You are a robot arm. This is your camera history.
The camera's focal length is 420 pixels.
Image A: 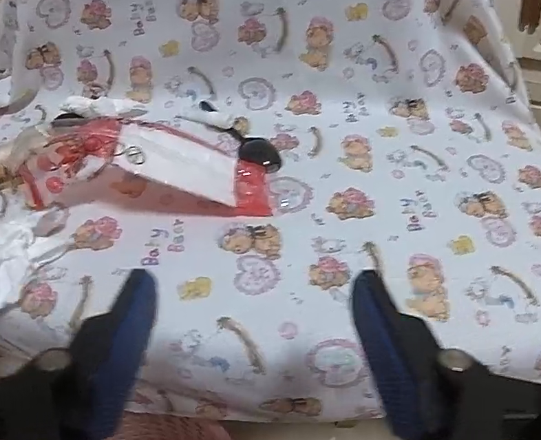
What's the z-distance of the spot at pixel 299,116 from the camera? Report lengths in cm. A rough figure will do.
It's roughly 36 centimetres from the lens.

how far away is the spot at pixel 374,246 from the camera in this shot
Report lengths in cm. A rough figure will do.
Somewhere near 25 centimetres.

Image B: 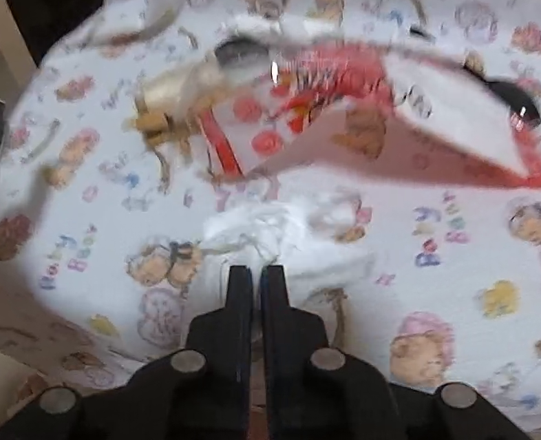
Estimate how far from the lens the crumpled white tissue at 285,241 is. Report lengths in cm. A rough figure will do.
The camera is 18 centimetres from the crumpled white tissue at 285,241.

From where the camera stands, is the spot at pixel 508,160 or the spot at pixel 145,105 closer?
Going with the spot at pixel 508,160.

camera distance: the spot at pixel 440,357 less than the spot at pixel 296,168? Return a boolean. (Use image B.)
true

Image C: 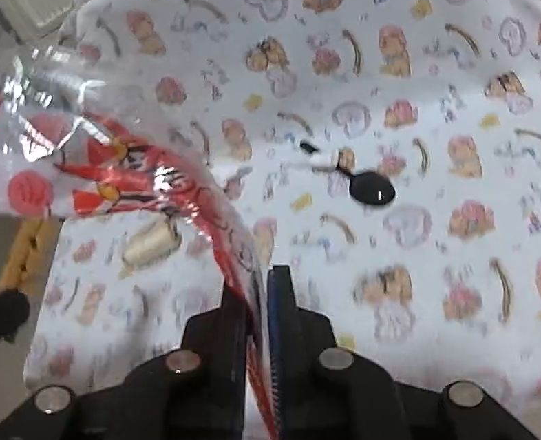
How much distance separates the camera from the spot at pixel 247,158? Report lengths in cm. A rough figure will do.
The camera is 40 centimetres from the spot at pixel 247,158.

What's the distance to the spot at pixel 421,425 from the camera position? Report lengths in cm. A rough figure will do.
The spot at pixel 421,425 sits about 7 centimetres away.

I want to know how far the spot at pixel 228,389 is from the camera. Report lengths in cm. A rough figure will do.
I'd estimate 8 centimetres.

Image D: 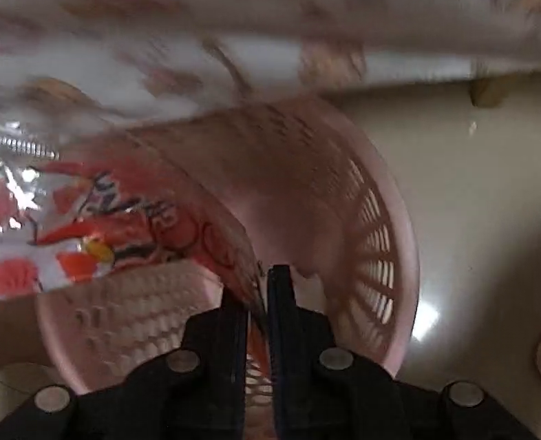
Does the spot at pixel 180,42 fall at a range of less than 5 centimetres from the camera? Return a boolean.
false

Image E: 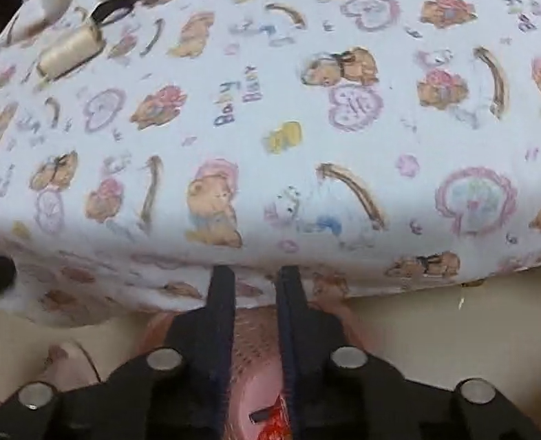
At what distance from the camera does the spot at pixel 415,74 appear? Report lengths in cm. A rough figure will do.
18 centimetres or so.

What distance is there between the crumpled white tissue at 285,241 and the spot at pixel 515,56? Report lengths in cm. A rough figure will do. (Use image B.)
~21 centimetres

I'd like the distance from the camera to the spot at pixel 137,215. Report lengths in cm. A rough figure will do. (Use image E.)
19 centimetres from the camera.

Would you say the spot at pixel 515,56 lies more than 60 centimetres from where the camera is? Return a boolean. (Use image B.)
false

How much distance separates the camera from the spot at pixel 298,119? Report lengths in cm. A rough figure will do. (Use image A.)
Estimated at 35 centimetres.

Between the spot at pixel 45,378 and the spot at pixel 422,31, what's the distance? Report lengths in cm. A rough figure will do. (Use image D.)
About 60 centimetres, straight-line.

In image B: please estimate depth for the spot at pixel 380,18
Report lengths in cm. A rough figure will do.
Around 27 centimetres.

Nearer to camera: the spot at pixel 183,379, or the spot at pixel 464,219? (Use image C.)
The spot at pixel 183,379 is nearer the lens.

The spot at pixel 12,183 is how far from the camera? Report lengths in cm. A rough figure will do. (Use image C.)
Estimated at 9 centimetres.

